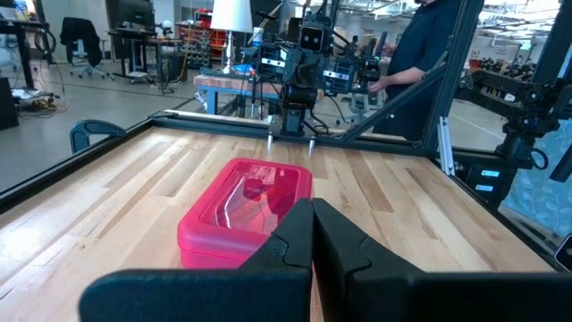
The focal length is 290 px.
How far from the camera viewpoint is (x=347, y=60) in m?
0.55

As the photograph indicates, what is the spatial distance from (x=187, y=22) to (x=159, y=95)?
1194mm

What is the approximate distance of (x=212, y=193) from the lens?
0.36 m

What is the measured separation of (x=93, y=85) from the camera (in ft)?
14.92

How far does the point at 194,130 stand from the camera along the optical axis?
0.78 m

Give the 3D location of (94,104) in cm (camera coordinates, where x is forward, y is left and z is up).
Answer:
(363.1, 245.4, 75.7)

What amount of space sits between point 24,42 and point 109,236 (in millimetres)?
4840

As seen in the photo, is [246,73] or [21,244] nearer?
[21,244]

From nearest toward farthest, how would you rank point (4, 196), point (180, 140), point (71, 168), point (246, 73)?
point (4, 196) → point (71, 168) → point (180, 140) → point (246, 73)

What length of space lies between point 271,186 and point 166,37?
4.88 metres

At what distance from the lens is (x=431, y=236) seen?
435mm

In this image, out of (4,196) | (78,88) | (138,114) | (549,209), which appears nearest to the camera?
(4,196)

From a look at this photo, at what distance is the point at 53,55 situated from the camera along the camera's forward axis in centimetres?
426.4

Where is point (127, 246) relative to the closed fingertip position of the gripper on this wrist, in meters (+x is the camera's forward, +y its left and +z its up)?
(0.238, 0.204, -0.081)

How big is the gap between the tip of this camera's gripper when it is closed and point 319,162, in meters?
0.56

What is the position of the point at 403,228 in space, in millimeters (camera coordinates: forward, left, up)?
(448, -179, -100)

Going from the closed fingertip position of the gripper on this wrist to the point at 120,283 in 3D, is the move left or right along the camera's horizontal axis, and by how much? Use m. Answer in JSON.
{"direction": "left", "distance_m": 0.030}

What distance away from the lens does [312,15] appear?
0.59 m

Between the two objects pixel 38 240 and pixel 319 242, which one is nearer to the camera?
pixel 319 242

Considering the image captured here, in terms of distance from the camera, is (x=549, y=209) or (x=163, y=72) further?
(x=163, y=72)

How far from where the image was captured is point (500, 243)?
1.433 ft

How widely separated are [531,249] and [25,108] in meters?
4.85

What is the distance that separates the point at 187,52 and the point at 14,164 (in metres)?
2.88

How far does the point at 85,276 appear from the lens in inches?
11.75

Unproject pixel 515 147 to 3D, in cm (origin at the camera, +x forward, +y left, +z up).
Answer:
(77.5, -61.6, 4.6)

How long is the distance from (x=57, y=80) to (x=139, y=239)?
208.00 inches

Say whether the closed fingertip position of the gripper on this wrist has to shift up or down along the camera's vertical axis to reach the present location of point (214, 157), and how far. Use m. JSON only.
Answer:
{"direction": "up", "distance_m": 0.032}
